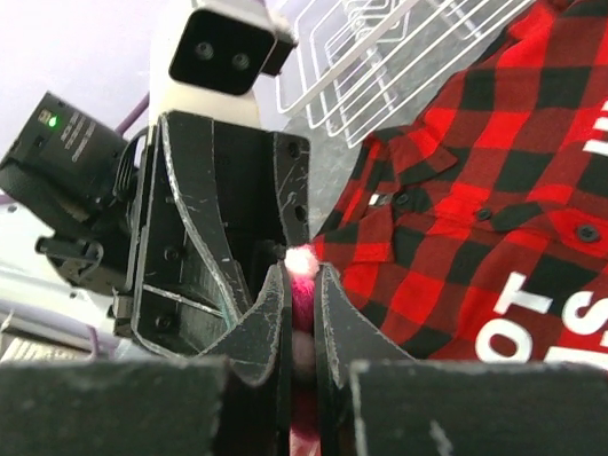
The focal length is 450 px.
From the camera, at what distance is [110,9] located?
60.2 cm

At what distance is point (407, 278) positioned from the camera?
1.254 feet

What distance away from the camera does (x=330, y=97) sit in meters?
0.646

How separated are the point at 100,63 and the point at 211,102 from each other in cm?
50.0

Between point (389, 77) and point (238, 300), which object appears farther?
point (389, 77)

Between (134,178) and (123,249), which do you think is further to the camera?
(123,249)

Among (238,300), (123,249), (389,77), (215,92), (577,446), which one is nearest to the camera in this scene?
(577,446)

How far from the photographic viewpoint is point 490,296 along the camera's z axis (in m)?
0.315

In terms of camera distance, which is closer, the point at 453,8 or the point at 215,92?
the point at 215,92

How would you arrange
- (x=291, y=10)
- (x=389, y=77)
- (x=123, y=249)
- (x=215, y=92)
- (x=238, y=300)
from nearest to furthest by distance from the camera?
(x=238, y=300), (x=215, y=92), (x=123, y=249), (x=389, y=77), (x=291, y=10)

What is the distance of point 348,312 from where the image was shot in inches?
4.02

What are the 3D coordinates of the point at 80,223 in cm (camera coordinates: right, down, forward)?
(-14.3, -0.3, 28.8)

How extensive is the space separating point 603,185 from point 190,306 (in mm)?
271

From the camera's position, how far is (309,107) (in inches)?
24.63

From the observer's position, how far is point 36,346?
2.483 feet

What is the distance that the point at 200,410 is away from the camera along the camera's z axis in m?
0.033

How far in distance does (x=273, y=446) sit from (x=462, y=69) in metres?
0.476

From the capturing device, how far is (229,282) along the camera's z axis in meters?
0.165

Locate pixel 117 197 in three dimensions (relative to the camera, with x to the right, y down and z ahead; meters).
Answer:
(-0.111, -0.018, 0.267)

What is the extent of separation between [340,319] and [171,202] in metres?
0.122

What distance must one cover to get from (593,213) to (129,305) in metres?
0.283

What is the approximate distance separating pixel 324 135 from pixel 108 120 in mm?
324

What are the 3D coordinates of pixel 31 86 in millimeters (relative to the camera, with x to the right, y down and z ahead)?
(-371, -193, 606)
